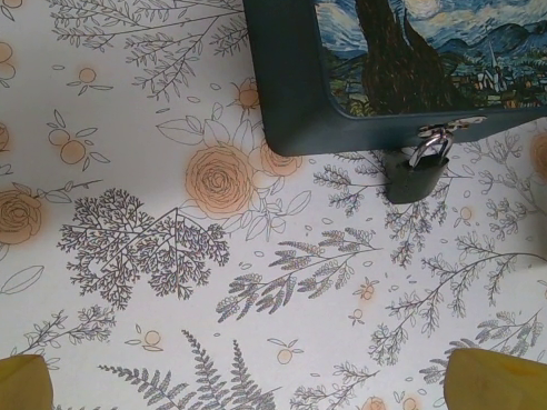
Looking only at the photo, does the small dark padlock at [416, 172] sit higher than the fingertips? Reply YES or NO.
YES
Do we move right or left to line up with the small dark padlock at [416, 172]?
right
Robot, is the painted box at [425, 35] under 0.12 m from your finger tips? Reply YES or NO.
NO
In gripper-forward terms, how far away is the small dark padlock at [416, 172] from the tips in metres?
0.165 m
